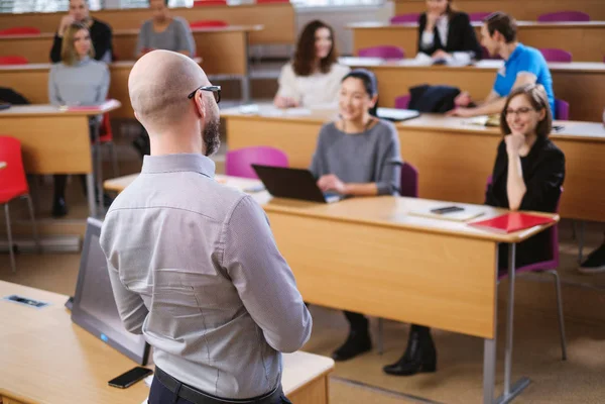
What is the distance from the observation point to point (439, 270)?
3.15 metres

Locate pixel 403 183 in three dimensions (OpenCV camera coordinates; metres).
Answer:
(0.51, -0.09, 4.00)

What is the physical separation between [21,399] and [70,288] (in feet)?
9.24

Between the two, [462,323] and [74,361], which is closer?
[74,361]

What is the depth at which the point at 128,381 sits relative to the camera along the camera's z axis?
2018 millimetres

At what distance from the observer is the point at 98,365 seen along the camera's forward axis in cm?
214

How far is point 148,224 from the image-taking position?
4.75ft

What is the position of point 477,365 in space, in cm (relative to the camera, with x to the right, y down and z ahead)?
(79, 73, 357)

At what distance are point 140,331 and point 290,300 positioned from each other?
1.39 ft

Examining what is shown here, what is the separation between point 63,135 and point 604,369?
3.91m

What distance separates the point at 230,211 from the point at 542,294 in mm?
3366

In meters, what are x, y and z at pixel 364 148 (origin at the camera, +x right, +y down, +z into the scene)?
(0.30, -0.26, 3.83)

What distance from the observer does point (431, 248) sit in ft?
10.3

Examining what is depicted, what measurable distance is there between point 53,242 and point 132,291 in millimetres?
4153

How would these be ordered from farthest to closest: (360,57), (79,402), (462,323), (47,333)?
(360,57)
(462,323)
(47,333)
(79,402)

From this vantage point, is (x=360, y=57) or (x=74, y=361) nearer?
(x=74, y=361)

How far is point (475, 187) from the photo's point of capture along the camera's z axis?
15.8ft

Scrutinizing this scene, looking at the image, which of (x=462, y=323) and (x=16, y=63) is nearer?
(x=462, y=323)

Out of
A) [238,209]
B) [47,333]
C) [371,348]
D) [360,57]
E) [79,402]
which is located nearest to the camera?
[238,209]

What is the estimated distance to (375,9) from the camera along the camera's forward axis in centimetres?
1095

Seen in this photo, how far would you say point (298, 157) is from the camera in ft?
17.6

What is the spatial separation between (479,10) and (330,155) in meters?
5.54

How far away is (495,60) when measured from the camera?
6691 mm
